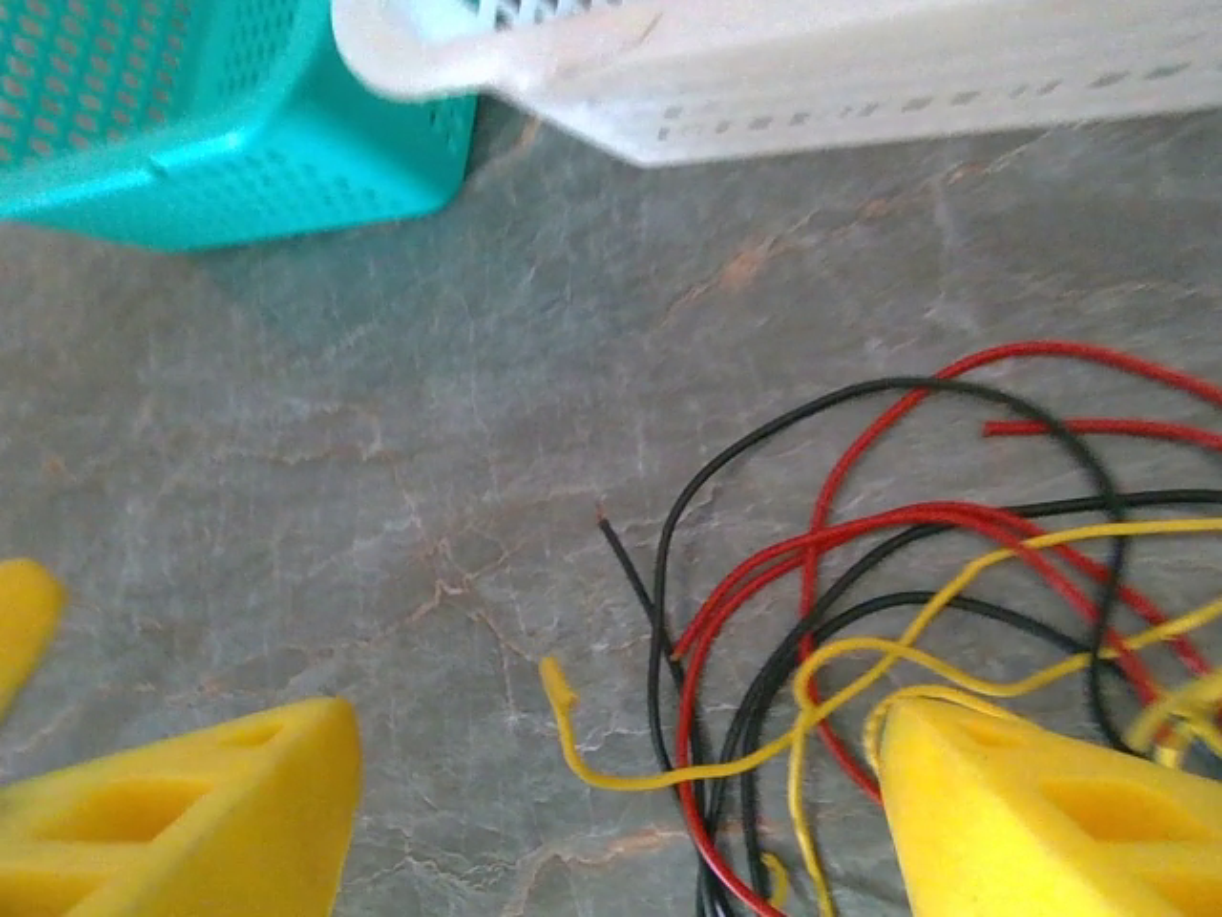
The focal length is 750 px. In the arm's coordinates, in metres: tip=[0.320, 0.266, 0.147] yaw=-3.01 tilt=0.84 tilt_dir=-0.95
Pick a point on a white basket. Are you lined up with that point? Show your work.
White basket: pixel (732, 52)
Going straight down, the gripper lands at: (830, 690)
Error right in the image: about 0.012 m (as if seen from straight overhead; perspective puts the point's pixel left of the landing spot)
Error up in the image: about 0.118 m
Image right, in the arm's axes = (cos(yaw), sin(yaw)) = (cos(-3.01), sin(-3.01)) = (-0.991, -0.131)
Image up, in the arm's axes = (-sin(yaw), cos(yaw)) = (0.131, -0.991)
Move = error right * image right + error up * image up = 0.012 * (-0.991, -0.131) + 0.118 * (0.131, -0.991) = (0.004, -0.119) m
New position = tip + move = (0.320, 0.266) + (0.004, -0.119) = (0.324, 0.147) m
Distance to move = sqrt(0.004^2 + (-0.119)^2) = 0.119 m
Lined up (within 0.02 m)? 0.119 >= 0.02, so no
